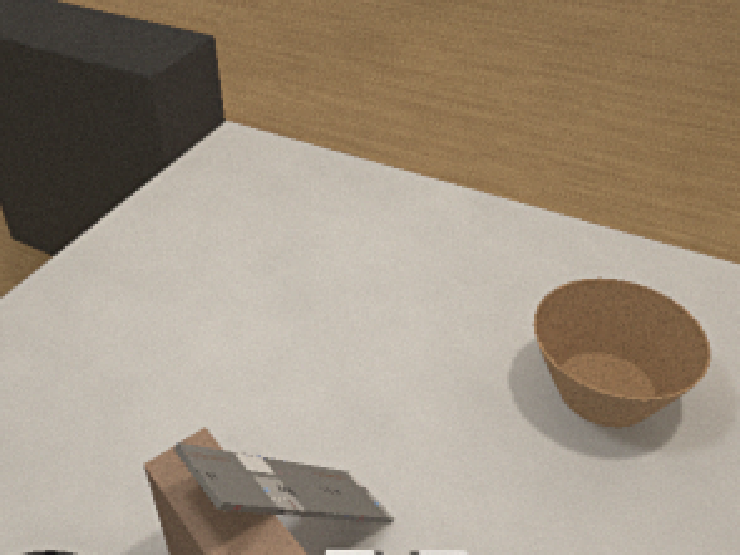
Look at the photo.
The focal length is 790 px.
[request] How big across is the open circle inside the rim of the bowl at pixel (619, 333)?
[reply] About 14.8 centimetres.
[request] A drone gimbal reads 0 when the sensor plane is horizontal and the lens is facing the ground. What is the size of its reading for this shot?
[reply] About 48°.
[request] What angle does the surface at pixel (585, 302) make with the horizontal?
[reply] About 68°.
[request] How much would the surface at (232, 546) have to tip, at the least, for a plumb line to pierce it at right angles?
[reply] About 0°.
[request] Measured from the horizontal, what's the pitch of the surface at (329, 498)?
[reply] About 48°.
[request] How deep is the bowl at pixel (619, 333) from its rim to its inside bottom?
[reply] About 7.2 centimetres.
